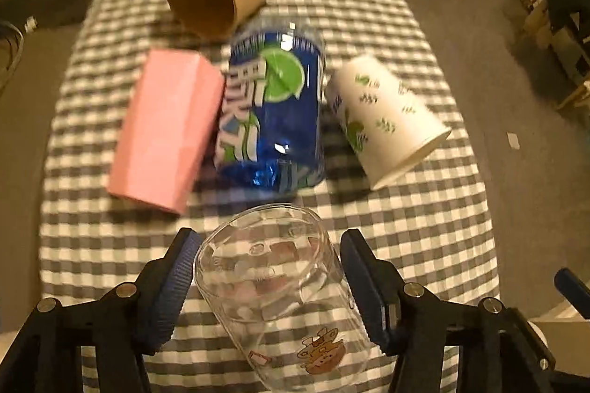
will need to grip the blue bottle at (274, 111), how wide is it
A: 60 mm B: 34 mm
A
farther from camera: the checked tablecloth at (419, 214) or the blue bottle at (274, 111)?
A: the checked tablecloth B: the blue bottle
A
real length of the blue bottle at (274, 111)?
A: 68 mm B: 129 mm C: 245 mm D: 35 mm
B
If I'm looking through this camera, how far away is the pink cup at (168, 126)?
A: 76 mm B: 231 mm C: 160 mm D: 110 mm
C
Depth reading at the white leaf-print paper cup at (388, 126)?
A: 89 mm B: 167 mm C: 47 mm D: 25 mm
B
